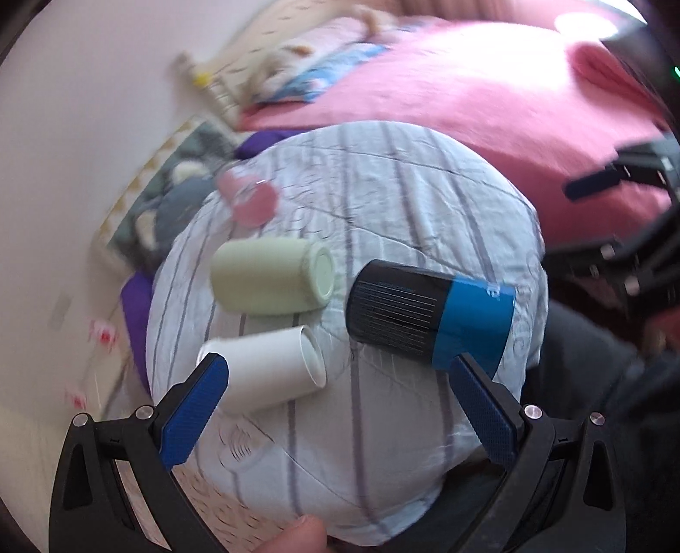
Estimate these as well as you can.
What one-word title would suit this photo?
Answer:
Bedroom
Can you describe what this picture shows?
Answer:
A gripper with blue pads reaches toward several cylindrical objects on a round, cloth-covered surface, with a bed behind it.
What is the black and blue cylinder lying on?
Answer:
A striped cloth
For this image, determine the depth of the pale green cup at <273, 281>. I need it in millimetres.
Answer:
~222 millimeters
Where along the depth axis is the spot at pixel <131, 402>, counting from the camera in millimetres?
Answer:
~698 millimeters
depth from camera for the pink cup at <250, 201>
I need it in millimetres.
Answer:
~327 millimeters
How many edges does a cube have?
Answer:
A cube has 12 edges.
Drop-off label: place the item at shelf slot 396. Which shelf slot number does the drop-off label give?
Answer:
The label gives shelf slot 396.
